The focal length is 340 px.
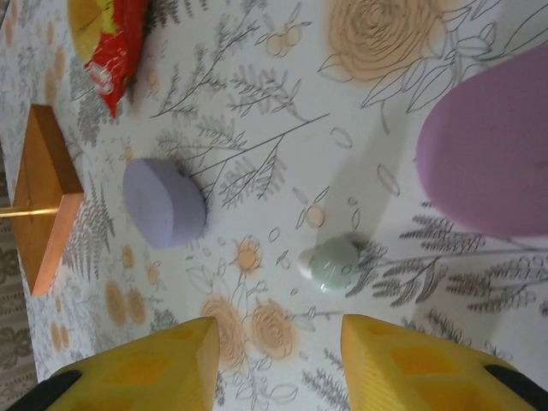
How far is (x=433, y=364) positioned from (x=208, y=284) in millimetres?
146

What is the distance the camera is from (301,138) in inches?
5.59

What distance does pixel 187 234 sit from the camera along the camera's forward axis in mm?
181

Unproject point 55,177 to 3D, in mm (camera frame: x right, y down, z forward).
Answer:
(-207, -26, 310)

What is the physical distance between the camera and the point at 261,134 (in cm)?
15.7

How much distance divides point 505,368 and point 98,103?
1.012 feet

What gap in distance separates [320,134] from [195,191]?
0.08m

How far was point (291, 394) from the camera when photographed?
0.525 ft

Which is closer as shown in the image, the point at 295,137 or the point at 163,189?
the point at 295,137

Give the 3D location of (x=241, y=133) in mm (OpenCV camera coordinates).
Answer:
(-18, -36, 166)

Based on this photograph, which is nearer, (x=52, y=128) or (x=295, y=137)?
(x=295, y=137)

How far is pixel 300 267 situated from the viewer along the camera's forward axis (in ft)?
0.49

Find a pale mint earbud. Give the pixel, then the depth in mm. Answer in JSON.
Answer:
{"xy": [332, 262], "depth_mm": 124}

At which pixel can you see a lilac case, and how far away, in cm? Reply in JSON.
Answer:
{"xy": [163, 203], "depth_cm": 17.3}

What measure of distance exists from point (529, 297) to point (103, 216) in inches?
11.67

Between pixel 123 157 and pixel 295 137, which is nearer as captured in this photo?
pixel 295 137

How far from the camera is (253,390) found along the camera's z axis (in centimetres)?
17.8

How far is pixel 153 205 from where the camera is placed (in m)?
0.18

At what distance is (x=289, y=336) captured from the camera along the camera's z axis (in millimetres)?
157
